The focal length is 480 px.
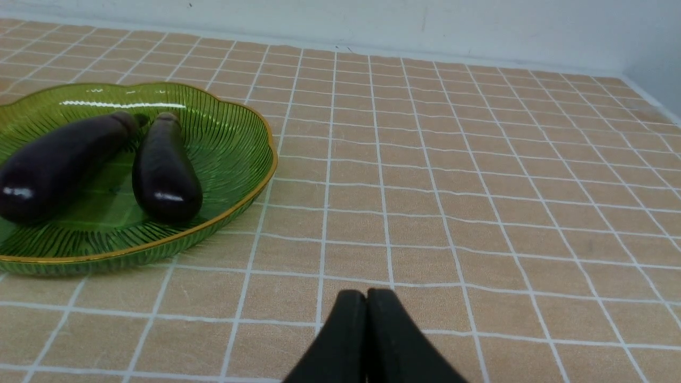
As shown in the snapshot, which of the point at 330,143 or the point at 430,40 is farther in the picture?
the point at 430,40

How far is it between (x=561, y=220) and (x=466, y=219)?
8.5 centimetres

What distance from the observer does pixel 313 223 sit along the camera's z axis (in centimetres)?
37.4

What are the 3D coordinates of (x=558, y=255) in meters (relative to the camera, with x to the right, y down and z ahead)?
(0.168, 0.049, 0.371)

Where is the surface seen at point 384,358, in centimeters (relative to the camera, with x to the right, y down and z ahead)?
(0.8, 2.9, 8.4)

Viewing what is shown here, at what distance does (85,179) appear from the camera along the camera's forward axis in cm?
35.2

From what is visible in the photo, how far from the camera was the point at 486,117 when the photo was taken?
57.6 cm

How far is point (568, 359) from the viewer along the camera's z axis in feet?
0.95

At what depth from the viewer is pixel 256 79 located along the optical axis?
604mm

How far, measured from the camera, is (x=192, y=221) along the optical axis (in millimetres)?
350

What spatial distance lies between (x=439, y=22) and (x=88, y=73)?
476 mm

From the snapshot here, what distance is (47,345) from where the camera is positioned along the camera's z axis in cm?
26.3

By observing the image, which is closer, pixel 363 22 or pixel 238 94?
pixel 238 94

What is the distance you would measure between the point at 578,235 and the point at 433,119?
221mm

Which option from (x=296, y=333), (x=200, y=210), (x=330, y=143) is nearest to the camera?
(x=296, y=333)

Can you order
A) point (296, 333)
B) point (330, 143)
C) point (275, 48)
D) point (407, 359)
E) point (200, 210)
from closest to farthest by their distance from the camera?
point (407, 359), point (296, 333), point (200, 210), point (330, 143), point (275, 48)

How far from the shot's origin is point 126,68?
0.59 meters

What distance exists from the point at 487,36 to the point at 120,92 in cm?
52.5

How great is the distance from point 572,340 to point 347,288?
14.5 cm

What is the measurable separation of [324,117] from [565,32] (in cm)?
42.8

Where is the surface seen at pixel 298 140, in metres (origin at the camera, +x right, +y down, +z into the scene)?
(-0.041, -0.051, 0.484)

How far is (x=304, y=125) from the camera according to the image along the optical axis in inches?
20.13

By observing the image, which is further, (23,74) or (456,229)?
(23,74)
